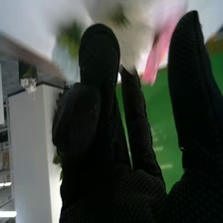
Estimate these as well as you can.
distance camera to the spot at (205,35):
0.22m
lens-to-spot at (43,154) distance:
2.59m
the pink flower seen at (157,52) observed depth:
0.19m
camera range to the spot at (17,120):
2.72m
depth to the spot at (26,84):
1.65m
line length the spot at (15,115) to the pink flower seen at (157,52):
3.54m
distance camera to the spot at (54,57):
0.13m
